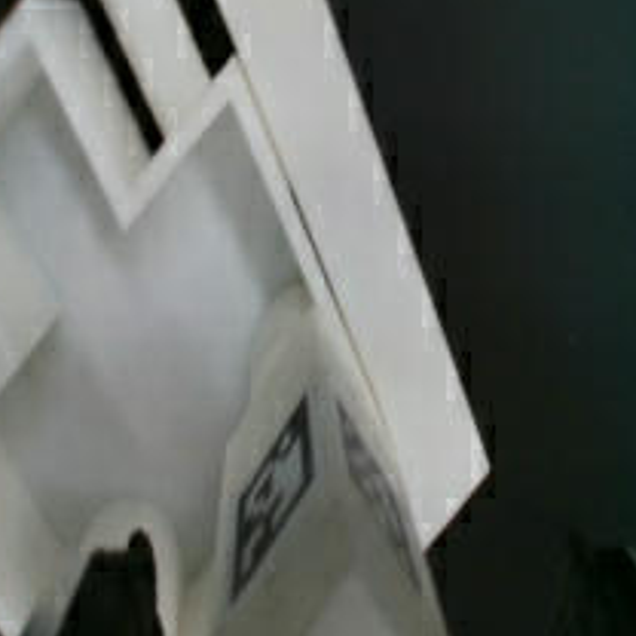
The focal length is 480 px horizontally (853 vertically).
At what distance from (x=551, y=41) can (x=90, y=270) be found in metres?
0.14

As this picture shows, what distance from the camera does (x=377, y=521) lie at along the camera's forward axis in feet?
0.27

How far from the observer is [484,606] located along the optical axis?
179mm

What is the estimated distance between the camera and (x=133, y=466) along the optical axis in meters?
0.15

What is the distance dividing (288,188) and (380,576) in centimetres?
6.5

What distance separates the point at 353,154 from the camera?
0.389 ft

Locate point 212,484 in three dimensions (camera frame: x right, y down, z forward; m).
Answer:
(-0.034, 0.031, 0.159)

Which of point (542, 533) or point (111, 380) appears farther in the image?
point (542, 533)

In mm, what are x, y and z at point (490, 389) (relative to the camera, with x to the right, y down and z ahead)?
(59, 14, 164)

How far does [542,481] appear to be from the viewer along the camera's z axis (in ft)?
0.56

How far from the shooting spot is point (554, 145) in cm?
15.2

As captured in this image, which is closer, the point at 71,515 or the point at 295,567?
the point at 295,567

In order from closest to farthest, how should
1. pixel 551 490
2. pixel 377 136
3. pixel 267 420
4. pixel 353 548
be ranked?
pixel 353 548, pixel 267 420, pixel 377 136, pixel 551 490

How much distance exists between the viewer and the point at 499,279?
0.16 m

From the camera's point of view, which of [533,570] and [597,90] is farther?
[533,570]

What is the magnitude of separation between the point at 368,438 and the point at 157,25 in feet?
0.25

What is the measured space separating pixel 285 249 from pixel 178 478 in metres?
0.06

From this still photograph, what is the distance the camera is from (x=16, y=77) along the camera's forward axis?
0.12 m

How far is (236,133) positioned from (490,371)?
94 millimetres

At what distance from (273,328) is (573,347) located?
10.3 centimetres

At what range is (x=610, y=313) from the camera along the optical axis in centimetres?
16.3

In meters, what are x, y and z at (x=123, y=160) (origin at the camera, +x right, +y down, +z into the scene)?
(-0.048, -0.022, 0.121)

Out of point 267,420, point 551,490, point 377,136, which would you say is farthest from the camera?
point 551,490
